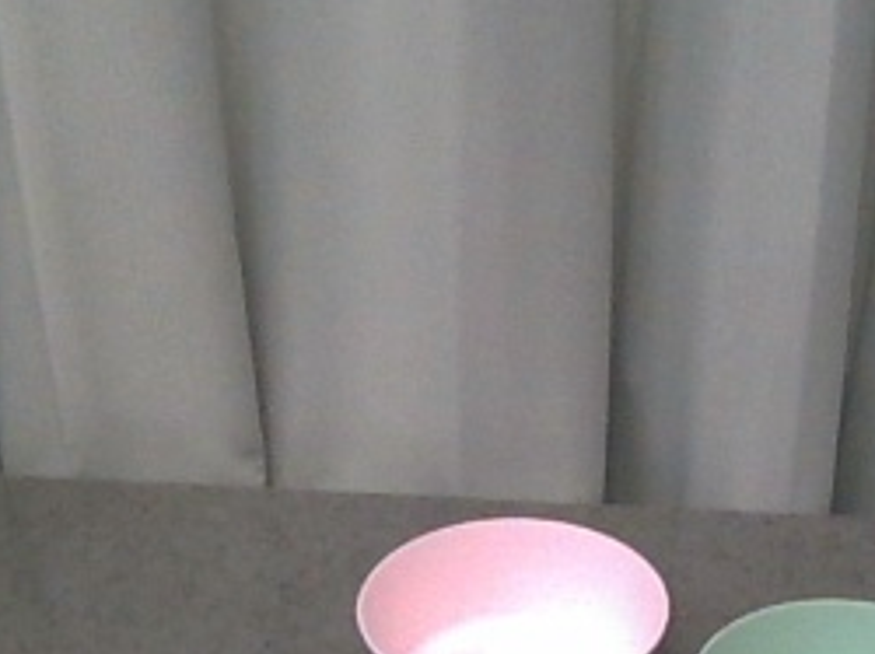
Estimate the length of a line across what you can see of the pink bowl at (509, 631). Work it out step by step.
True size ≈ 11.4 cm
Opposite edges: (365, 643), (659, 643)
Size in the image = 659 - 365 = 294 px
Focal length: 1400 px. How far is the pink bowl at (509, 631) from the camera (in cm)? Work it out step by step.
Distance from the camera = focal length × true size / size in the image = 1400 × 11.4 / 294 = 54.3 cm
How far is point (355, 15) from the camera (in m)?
0.578
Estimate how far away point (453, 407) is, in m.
0.669
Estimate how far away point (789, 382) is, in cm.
65.2
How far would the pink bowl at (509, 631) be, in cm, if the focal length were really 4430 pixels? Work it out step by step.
Distance from the camera = focal length × true size / size in the image = 4430 × 11.4 / 294 = 171.8 cm
